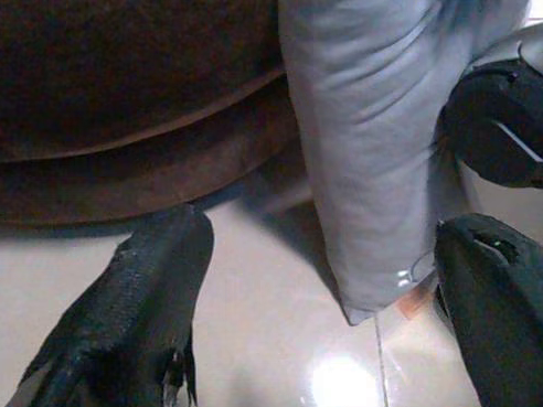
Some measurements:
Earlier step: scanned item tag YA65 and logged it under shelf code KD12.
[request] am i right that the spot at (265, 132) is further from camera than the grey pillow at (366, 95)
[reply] Yes.
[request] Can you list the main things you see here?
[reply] Grey pillow, brown furniture, shiny tiled floor, black gripper fingers
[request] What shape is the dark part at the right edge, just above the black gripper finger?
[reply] It looks round, like a thick disc.
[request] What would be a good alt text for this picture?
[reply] A robot gripper's view of a grey cushion beside brown furniture on a glossy tiled floor.
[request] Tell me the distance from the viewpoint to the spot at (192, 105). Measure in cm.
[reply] 37.7 centimetres.
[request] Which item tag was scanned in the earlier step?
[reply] Item tag YA65
